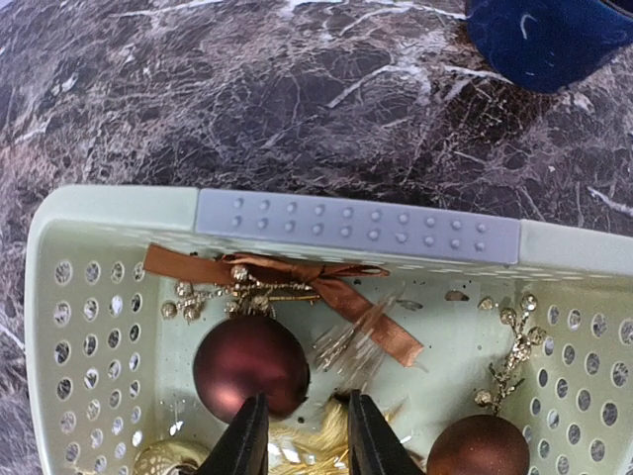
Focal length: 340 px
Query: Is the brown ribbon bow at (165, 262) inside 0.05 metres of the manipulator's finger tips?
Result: No
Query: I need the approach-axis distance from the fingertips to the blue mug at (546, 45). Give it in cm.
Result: About 8 centimetres along the axis.
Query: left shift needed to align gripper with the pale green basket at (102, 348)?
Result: Yes
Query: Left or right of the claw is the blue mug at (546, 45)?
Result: For the blue mug at (546, 45), it's right.
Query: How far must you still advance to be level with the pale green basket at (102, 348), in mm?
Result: Around 25 millimetres forward.
